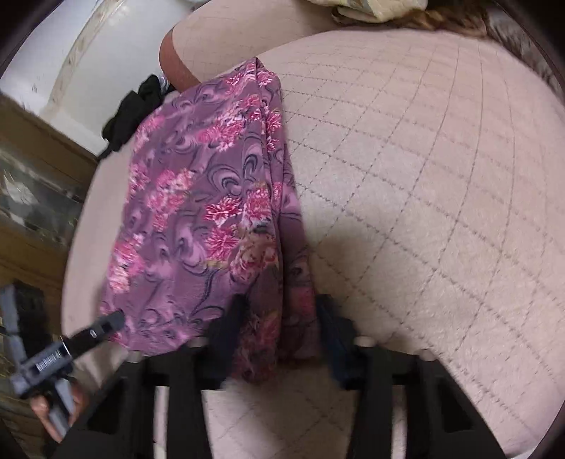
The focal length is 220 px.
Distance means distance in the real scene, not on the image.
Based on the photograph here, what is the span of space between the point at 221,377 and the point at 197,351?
13mm

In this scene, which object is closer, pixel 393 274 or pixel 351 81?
pixel 393 274

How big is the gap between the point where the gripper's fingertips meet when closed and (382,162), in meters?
0.116

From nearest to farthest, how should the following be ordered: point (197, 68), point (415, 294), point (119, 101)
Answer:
point (415, 294), point (197, 68), point (119, 101)

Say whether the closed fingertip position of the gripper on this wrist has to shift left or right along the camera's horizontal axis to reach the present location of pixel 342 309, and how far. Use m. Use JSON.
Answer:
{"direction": "right", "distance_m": 0.033}

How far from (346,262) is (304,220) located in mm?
39

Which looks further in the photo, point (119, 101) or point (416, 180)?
point (119, 101)

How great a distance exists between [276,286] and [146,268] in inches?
5.10

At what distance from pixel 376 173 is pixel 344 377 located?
0.122 m

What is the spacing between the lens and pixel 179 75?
43.5cm

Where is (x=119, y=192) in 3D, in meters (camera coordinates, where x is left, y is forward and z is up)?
(0.329, 0.357, 0.108)

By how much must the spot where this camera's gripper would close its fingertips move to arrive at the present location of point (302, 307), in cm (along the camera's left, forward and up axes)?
(-1.2, -1.5, 0.3)

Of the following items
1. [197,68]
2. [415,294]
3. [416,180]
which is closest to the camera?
[415,294]

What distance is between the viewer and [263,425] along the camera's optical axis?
99mm

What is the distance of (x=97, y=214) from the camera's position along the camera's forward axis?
16.19 inches

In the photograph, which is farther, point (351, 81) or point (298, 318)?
point (351, 81)

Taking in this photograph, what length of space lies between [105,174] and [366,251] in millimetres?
771

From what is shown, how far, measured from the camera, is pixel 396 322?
9.5 centimetres

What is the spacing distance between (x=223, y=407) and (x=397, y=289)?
133 millimetres

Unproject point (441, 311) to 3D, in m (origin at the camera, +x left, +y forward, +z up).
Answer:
(-0.086, 0.087, -0.035)

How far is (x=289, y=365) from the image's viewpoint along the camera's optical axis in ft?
0.354

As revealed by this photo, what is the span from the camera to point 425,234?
105mm

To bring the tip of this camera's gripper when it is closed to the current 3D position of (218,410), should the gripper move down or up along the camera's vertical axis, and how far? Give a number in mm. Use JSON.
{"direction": "down", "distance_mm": 79}

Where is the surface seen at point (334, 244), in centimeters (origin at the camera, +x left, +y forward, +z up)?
(-3.3, 12.5, 0.0)

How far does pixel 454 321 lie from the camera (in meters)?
0.082

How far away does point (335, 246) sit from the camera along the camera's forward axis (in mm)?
124

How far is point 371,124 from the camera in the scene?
0.468 feet
